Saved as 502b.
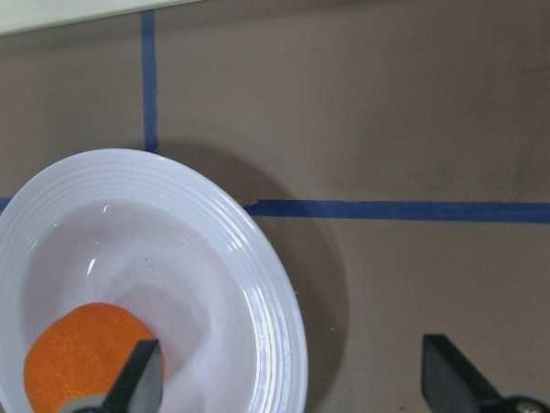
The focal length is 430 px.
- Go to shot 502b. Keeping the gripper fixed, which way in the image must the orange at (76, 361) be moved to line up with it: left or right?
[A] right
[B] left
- [A] right
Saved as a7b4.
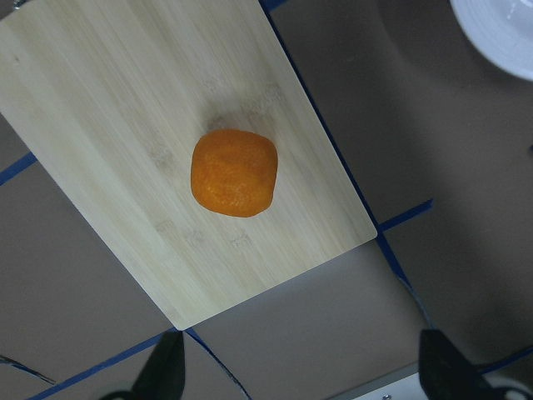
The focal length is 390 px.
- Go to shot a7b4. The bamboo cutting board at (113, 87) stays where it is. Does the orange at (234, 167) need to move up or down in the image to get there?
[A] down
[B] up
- [B] up
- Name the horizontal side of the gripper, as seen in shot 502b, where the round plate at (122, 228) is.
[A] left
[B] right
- [A] left
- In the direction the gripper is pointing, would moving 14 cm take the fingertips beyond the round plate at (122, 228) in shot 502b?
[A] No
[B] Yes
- [B] Yes
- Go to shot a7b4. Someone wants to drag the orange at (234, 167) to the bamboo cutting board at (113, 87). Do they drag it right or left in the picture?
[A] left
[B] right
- [A] left
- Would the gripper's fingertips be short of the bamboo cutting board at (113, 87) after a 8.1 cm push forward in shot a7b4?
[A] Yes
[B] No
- [A] Yes
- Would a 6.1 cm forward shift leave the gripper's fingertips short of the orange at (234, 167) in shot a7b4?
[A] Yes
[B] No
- [A] Yes
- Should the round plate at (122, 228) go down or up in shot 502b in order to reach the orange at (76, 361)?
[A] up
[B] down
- [B] down
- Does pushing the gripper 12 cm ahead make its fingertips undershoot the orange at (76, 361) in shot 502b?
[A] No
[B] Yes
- [A] No
